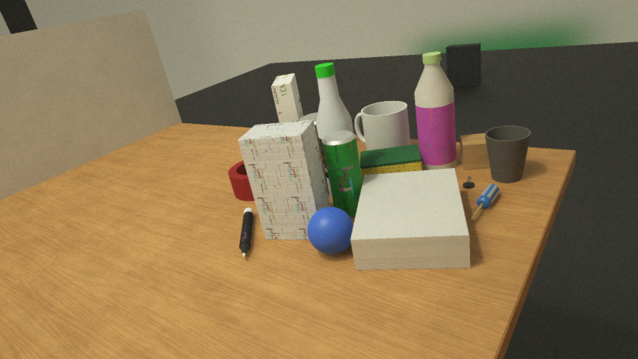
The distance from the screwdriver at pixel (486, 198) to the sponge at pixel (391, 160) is 19 cm.
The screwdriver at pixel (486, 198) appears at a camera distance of 62 cm.
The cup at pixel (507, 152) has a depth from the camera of 66 cm.
